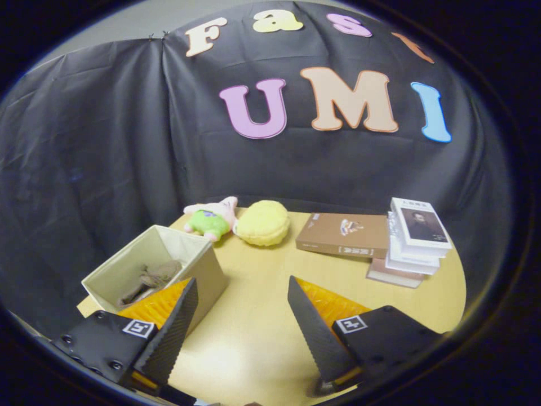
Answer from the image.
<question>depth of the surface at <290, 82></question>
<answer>Around 60.6cm.</answer>
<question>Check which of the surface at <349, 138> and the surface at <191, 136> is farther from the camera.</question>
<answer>The surface at <191, 136>.</answer>
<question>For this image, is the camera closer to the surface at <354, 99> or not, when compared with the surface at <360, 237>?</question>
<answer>No.</answer>
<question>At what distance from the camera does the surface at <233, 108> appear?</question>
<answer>Around 75.3cm.</answer>
